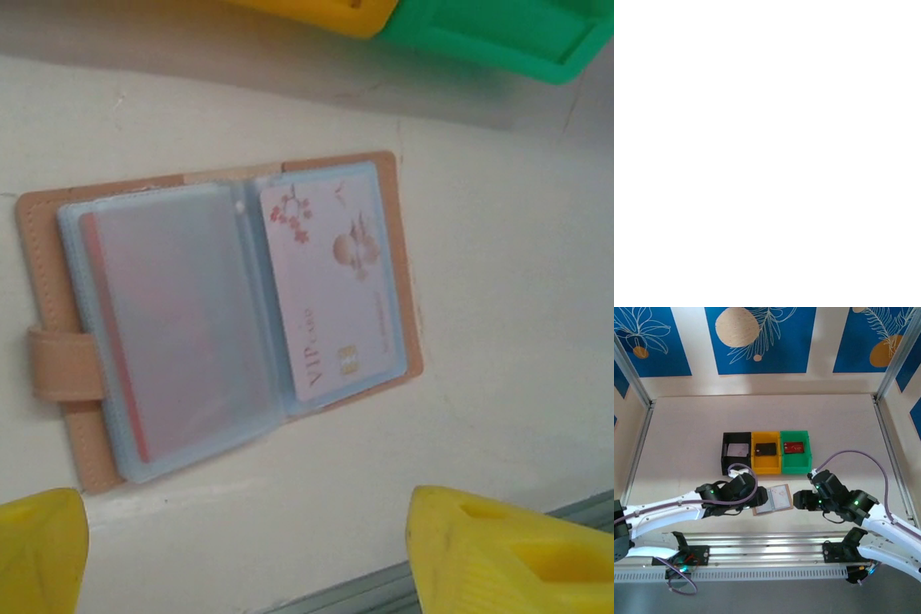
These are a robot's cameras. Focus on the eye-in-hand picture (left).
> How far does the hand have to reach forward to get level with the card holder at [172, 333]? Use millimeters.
96
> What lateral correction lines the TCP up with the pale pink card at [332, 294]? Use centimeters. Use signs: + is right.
3.7
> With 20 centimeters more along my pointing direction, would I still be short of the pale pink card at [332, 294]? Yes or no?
No.
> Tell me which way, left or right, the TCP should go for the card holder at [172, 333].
left
